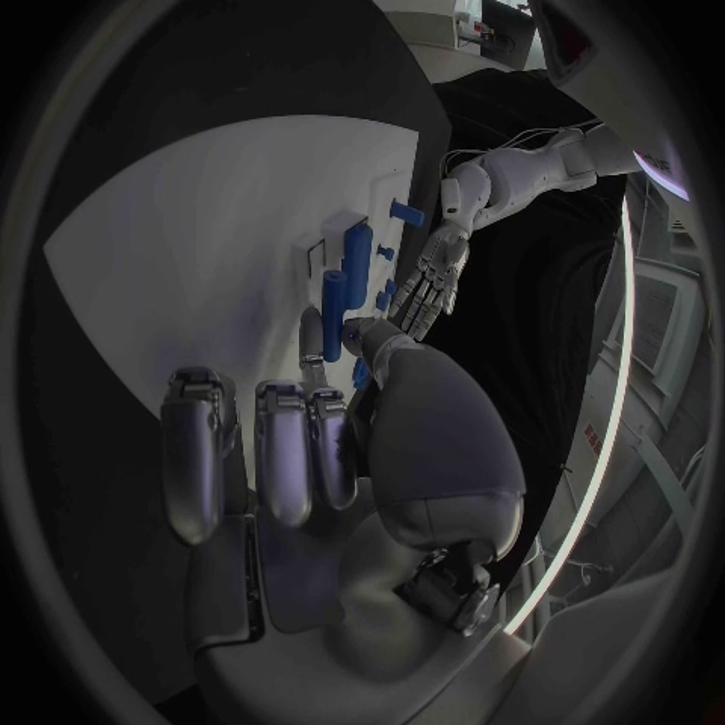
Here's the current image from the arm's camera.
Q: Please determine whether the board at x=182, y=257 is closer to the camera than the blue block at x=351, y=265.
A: yes
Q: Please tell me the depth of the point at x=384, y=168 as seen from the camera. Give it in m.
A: It's roughly 0.191 m from the lens.
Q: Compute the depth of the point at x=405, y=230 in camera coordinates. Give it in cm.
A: Depth: 37.9 cm.
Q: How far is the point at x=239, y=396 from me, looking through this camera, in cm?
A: Looks like 12.3 cm.
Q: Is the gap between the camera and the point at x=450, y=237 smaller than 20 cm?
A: no
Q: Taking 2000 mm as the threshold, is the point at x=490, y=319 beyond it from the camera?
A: no
